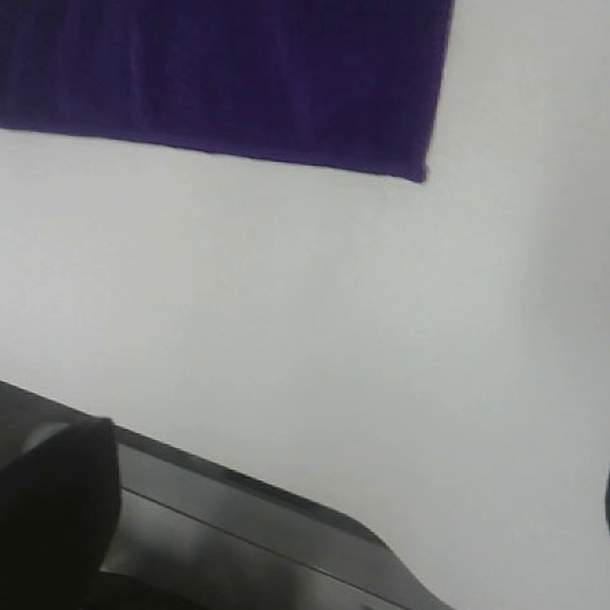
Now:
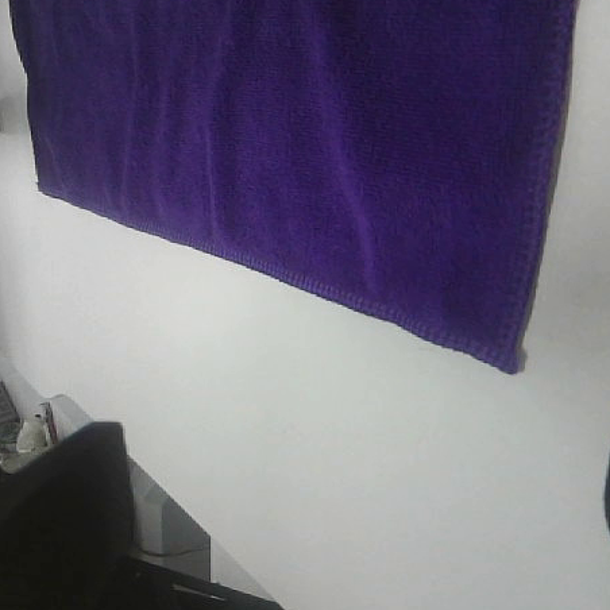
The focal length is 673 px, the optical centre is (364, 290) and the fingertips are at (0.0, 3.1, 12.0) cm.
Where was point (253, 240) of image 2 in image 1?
[181, 121]
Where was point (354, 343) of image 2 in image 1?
[286, 188]
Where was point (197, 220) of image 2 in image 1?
[113, 112]
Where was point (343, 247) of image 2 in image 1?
[277, 115]
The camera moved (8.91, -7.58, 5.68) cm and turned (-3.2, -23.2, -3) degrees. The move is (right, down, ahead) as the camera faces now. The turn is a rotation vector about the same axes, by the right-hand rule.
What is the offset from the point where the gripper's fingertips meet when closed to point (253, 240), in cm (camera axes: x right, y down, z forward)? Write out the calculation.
Same point in image 1: (181, 121)
Lens distortion: small
Corrected for the turn = (181, 121) rotated by (3.2, 23.2, 3) degrees = (468, 82)
Disparity in x = 468 − 253 = 215 px
Pixels from centre = 468 − 364 = 104 px
Depth = (focal length × move right − pixels from centre × move ahead) ÷ disparity = (673 × 8.91 − 104 × 5.68) ÷ 215 = (5996.43 − 590.72) ÷ 215 = 5405.71 ÷ 215 = 25.1 cm
Right of the camera = (x − centre x) × depth ÷ focal length = (253 − 364) × 25.1 ÷ 673 = -4.1 cm
Down from the camera = (y − centre y) × depth ÷ focal length = (240 − 290) × 25.1 ÷ 673 = -1.9 cm
From the fingertips = (right, down, depth) − fingertips = (-4.1, -1.9, 25.1) − (0.0, 3.1, 12.0) = (-4.1, -5.0, 13.1) cm
If I closed now, would that point be between the fingertips? no
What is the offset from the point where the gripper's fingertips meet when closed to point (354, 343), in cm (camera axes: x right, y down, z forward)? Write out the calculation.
Same point in image 1: (286, 188)
Lens distortion: small
Corrected for the turn = (286, 188) rotated by (3.2, 23.2, 3) degrees = (572, 147)
Disparity in x = 572 − 354 = 218 px
Pixels from centre = 572 − 364 = 208 px
Depth = (focal length × move right − pixels from centre × move ahead) ÷ disparity = (673 × 8.91 − 208 × 5.68) ÷ 218 = (5996.43 − 1181.44) ÷ 218 = 4814.99 ÷ 218 = 22.1 cm
Right of the camera = (x − centre x) × depth ÷ focal length = (354 − 364) × 22.1 ÷ 673 = -0.3 cm
Down from the camera = (y − centre y) × depth ÷ focal length = (343 − 290) × 22.1 ÷ 673 = 1.7 cm
From the fingertips = (right, down, depth) − fingertips = (-0.3, 1.7, 22.1) − (0.0, 3.1, 12.0) = (-0.3, -1.4, 10.1) cm
If I closed now, would that point be between the fingertips? no
